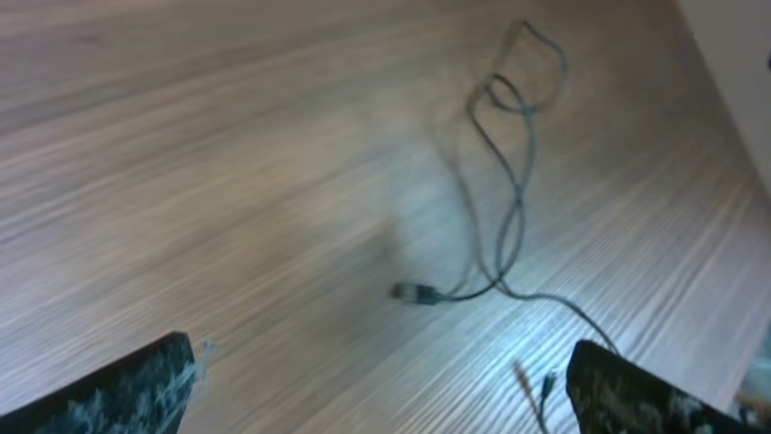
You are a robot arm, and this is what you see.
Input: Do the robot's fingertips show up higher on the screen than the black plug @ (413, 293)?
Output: No.
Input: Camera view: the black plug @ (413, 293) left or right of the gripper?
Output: Right.
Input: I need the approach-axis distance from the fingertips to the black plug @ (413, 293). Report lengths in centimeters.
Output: 17.5 cm.
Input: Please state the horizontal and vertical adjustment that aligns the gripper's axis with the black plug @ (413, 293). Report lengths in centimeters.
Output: 2.2 cm to the right and 11.3 cm down.
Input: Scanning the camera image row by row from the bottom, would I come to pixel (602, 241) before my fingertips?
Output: No.
